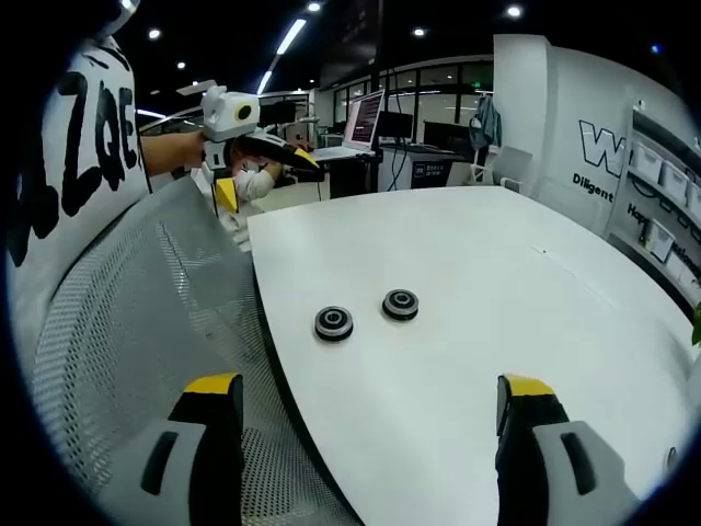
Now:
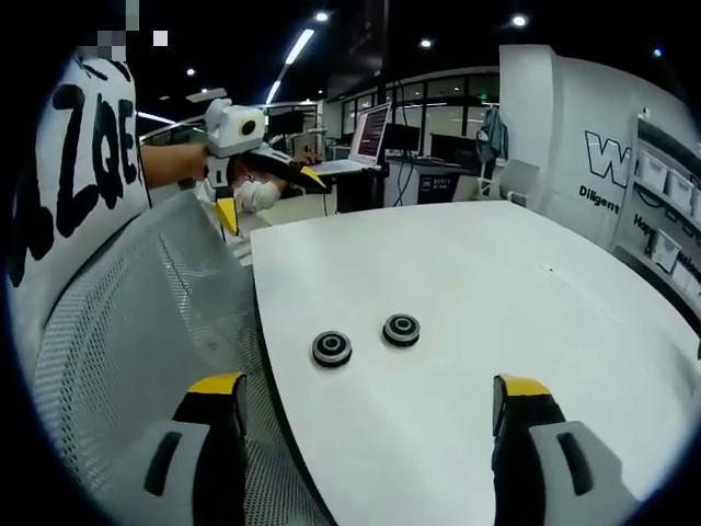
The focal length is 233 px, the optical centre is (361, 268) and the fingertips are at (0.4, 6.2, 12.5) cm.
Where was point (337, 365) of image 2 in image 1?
[339, 339]
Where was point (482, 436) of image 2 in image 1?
[483, 421]
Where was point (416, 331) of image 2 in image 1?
[415, 305]
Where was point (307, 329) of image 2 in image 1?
[308, 305]
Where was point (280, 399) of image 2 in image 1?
[285, 376]
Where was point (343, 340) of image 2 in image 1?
[344, 314]
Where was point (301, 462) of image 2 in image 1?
[307, 439]
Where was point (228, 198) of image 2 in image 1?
[227, 178]
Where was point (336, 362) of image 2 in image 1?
[338, 335]
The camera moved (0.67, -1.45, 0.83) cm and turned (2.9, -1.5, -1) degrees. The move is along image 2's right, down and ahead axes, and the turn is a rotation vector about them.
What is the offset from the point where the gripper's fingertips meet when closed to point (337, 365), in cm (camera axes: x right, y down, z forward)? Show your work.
In image 1: (339, 339)
Lens distortion: too large to triangulate
Depth ≈ 23.4 cm
Right of the camera ≈ -2.6 cm
Down from the camera ≈ 10.4 cm
Offset = (right, down, depth) - fingertips = (-2.6, 10.4, 23.4) - (0.4, 6.2, 12.5) = (-3.0, 4.2, 10.9) cm
Between the fingers? no
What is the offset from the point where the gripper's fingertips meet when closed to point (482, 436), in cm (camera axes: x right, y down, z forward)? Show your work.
In image 1: (483, 421)
Lens distortion: too large to triangulate
Depth ≈ 15.6 cm
Right of the camera ≈ 11.6 cm
Down from the camera ≈ 16.1 cm
Offset = (right, down, depth) - fingertips = (11.6, 16.1, 15.6) - (0.4, 6.2, 12.5) = (11.2, 9.9, 3.1) cm
Between the fingers? no
